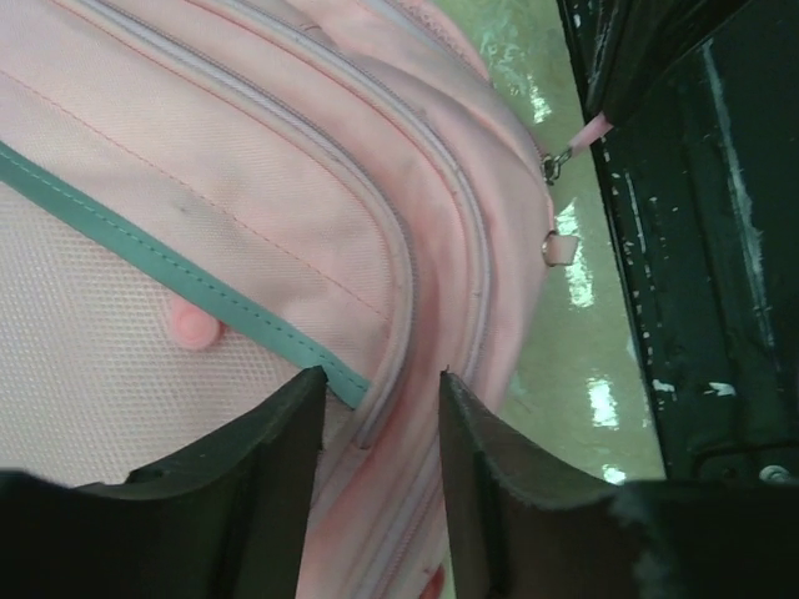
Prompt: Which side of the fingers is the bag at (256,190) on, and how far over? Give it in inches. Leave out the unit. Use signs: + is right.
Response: -1.6

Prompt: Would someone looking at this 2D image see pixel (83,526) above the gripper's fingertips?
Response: no

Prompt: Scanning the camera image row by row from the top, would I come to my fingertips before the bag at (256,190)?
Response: no

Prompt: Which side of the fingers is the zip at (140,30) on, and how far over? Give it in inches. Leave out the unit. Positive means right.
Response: -3.0

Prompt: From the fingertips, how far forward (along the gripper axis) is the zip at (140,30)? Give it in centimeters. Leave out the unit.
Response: 8.7

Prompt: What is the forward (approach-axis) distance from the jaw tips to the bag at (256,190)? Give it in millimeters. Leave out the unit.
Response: 50

